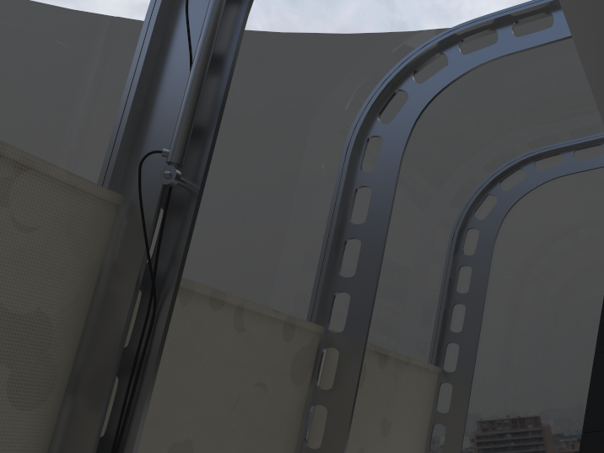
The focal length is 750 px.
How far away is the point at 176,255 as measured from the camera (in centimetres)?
258

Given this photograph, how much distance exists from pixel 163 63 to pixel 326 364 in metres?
1.92

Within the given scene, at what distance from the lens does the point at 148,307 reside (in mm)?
2546

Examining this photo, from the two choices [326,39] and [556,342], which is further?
[556,342]

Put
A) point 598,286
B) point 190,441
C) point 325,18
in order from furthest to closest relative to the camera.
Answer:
point 598,286 → point 325,18 → point 190,441

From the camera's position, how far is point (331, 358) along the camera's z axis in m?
4.04

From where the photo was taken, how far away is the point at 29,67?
235 centimetres

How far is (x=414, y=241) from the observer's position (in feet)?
16.6

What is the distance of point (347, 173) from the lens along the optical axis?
13.5 ft

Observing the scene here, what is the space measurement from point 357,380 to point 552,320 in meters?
2.11

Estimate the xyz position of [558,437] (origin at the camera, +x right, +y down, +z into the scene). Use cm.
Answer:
(174, 143, 503)

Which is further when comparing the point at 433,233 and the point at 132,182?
the point at 433,233

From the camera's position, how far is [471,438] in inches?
209

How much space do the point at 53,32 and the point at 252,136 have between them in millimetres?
1135

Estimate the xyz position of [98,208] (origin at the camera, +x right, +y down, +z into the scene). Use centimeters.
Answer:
(-68, -6, 254)

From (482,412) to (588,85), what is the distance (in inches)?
94.2

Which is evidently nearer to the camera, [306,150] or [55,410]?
[55,410]

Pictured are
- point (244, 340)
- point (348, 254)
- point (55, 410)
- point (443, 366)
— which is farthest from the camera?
point (443, 366)

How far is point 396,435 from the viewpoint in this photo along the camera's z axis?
4900 mm

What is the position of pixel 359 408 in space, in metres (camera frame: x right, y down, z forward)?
(0.34, 1.06, 4.39)

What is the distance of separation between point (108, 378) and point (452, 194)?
3.53 metres

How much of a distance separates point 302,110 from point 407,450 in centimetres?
260

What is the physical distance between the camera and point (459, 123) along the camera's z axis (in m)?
4.88
